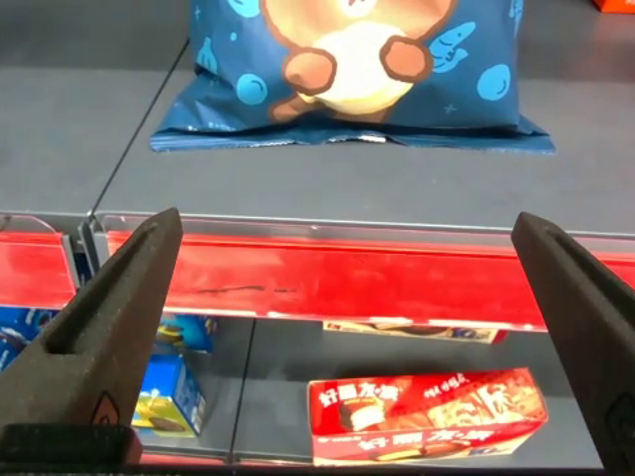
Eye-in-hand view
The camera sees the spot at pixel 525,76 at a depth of 0.28 m.
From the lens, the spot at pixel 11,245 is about 0.20 m away.
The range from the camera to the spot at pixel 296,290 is 0.21 m.
